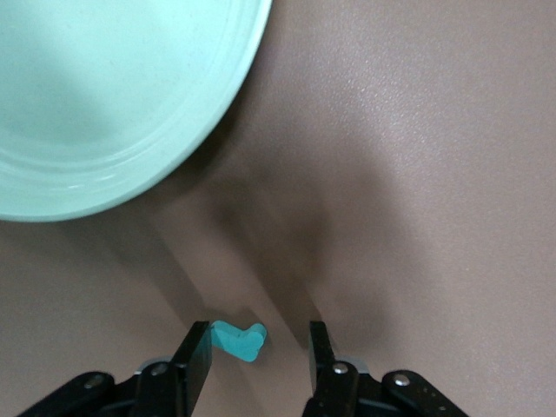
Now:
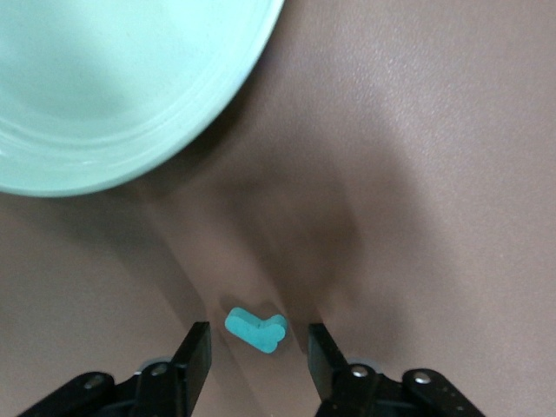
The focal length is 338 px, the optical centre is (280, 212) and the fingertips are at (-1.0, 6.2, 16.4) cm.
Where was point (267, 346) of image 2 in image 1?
[248, 354]
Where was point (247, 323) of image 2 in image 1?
[229, 333]
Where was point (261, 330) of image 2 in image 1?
[240, 340]
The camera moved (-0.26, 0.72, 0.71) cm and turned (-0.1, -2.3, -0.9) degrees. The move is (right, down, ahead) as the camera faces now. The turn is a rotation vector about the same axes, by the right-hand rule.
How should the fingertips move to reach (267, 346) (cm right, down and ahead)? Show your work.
In image 1: (248, 354)
Lens distortion: small
Corrected for the turn = (248, 354) rotated by (0.1, 2.3, 0.9) degrees = (259, 352)
Disparity in x = 259 − 267 = -8 px, too small to triangulate
Estimated depth ≈ 14.7 cm
Right of the camera = (x − centre x) × depth / focal length = (267 − 280) × 14.7 / 338 = -0.6 cm
Down from the camera = (y − centre y) × depth / focal length = (346 − 212) × 14.7 / 338 = 5.8 cm
Offset = (right, down, depth) − fingertips = (-0.6, 5.8, 14.7) − (-1.0, 6.2, 16.4) = (0.4, -0.4, -1.7) cm
Between the fingers? yes
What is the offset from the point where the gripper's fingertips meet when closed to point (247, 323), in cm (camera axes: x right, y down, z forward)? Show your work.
In image 1: (229, 333)
Lens distortion: small
Corrected for the turn = (229, 333) rotated by (0.1, 2.3, 0.9) degrees = (241, 331)
Disparity in y = 331 − 323 = 8 px, too small to triangulate
Estimated depth ≈ 14.7 cm
Right of the camera = (x − centre x) × depth / focal length = (247 − 280) × 14.7 / 338 = -1.4 cm
Down from the camera = (y − centre y) × depth / focal length = (323 − 212) × 14.7 / 338 = 4.8 cm
Offset = (right, down, depth) − fingertips = (-1.4, 4.8, 14.7) − (-1.0, 6.2, 16.4) = (-0.4, -1.4, -1.7) cm
Between the fingers? maybe
